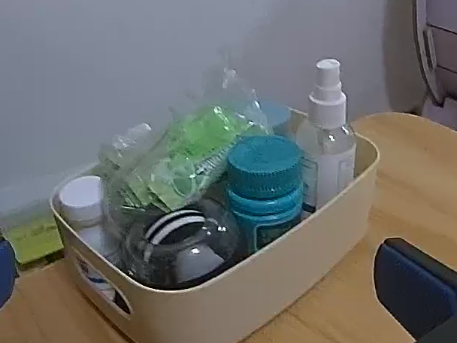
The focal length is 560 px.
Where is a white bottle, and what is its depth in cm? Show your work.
Location: (326, 142)
Endpoints: (295, 138), (353, 131)
Span in pixels = √((353 − 295)² + (138 − 131)²) = 58 px
Real span ≈ 3.6 cm
Distance from the camera = focal length × real span / span in pixels = 560 × 3.6 / 58 = 34.8 cm
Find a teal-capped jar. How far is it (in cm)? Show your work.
Location: (263, 163)
Endpoints: (227, 195), (302, 193)
Span in pixels = √((302 − 227)² + (195 − 193)²) = 75 px
Real span ≈ 4.4 cm
Distance from the camera = focal length × real span / span in pixels = 560 × 4.4 / 75 = 32.9 cm
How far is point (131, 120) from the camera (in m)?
1.004
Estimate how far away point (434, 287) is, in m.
0.103
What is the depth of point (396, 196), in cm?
43.0
